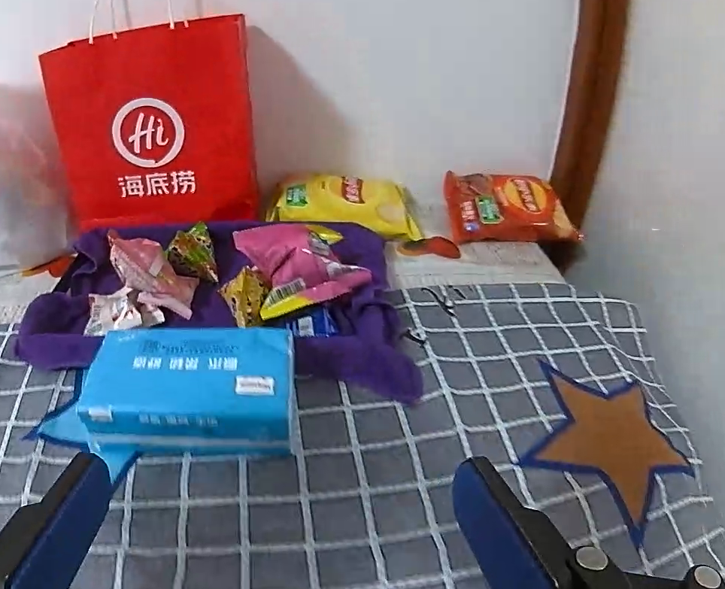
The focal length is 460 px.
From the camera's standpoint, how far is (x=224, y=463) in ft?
1.011

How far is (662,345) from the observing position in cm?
50.3

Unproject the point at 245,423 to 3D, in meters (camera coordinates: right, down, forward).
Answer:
(-0.076, 0.085, 0.290)

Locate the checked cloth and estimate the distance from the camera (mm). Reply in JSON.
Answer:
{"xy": [273, 574], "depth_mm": 245}

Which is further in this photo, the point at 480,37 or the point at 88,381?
the point at 480,37

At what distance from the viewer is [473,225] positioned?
1.953 ft

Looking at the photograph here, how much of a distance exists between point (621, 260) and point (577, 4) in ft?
1.207

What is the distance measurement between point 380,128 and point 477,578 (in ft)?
1.771

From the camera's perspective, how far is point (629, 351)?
0.467m

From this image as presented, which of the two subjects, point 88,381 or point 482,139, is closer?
point 88,381

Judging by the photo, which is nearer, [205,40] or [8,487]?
[8,487]

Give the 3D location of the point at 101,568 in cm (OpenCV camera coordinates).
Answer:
(-16.3, 17.8, 22.6)

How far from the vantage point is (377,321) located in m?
0.403

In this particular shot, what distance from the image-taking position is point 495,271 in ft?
1.813

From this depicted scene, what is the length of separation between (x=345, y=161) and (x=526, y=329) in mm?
334

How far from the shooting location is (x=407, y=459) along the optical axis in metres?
0.330

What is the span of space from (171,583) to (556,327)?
43.1 centimetres

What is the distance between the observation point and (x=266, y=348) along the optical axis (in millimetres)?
331
